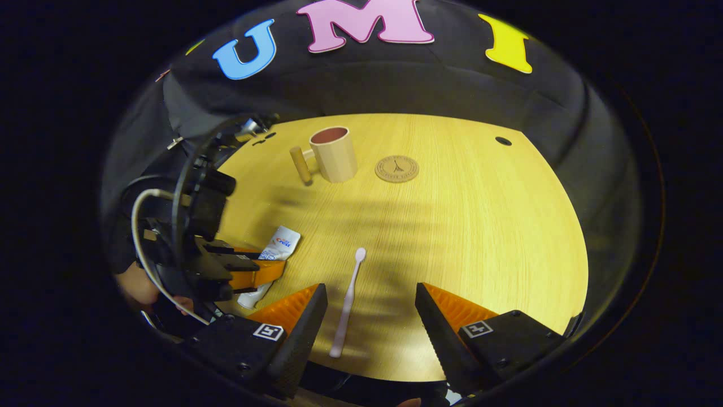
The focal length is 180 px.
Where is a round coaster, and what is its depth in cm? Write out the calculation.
Pixel: (397, 168)
Opposite edges: (375, 169), (418, 169)
Size in pixels = 418 − 375 = 43 px
Physical size ≈ 9.1 cm
Distance from the camera = focal length × physical size / size in pixels = 180 × 9.1 / 43 = 38.1 cm
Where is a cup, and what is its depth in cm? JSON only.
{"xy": [332, 156], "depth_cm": 31.0}
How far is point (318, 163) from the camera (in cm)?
33.4
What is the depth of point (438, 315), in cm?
8.6
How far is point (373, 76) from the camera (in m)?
0.423
